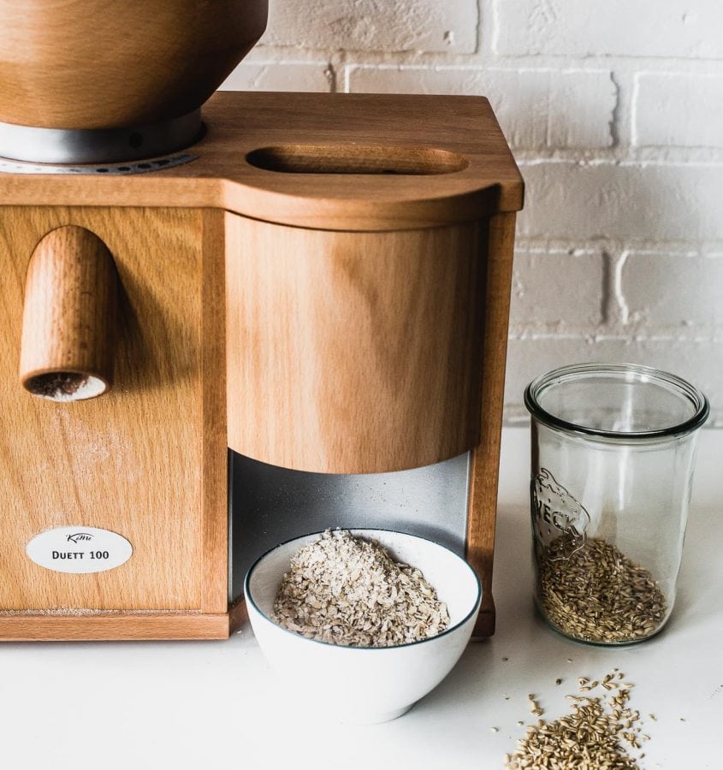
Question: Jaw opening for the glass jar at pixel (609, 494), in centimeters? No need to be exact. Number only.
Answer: 9

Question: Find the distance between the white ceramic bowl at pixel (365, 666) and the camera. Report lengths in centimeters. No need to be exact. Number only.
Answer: 88

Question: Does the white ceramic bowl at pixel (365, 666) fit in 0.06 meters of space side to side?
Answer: No.

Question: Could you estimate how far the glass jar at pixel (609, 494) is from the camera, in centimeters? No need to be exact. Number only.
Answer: 99

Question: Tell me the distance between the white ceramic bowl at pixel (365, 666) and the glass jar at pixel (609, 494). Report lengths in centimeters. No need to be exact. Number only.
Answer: 20

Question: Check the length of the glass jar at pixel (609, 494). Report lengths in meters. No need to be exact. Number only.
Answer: 0.16

